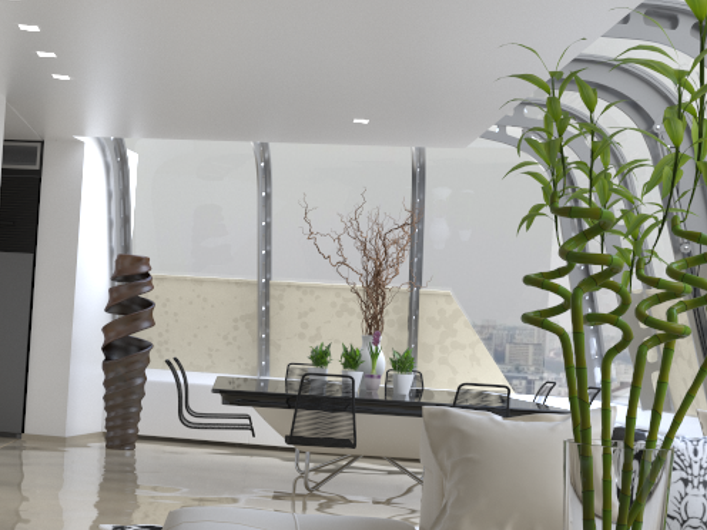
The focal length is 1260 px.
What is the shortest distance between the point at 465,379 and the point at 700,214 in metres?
4.21

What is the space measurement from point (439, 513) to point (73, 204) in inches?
349

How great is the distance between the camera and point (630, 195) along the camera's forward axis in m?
2.56

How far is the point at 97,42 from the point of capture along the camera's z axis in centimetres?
794

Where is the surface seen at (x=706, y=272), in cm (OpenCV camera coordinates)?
(250, 6, 915)

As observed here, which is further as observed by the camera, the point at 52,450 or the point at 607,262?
the point at 52,450

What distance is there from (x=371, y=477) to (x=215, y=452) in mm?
2027

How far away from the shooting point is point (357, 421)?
877cm

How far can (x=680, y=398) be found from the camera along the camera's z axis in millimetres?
10475

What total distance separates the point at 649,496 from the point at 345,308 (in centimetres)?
1061

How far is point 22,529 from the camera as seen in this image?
261 inches

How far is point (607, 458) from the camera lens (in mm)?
2292

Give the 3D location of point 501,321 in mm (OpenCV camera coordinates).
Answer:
(1471, 567, 12731)

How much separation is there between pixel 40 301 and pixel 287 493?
4.13 metres

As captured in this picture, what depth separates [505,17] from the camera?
688cm

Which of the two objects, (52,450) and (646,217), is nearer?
(646,217)

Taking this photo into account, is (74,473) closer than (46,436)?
Yes

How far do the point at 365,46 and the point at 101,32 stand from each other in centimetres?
160

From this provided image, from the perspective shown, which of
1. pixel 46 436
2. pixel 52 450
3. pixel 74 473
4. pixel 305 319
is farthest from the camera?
pixel 305 319

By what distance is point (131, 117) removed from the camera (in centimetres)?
1061

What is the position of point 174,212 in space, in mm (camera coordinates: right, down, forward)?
(-1853, -538, 13046)

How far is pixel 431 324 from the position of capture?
12.8 m

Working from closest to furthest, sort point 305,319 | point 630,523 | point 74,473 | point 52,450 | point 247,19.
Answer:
point 630,523 → point 247,19 → point 74,473 → point 52,450 → point 305,319
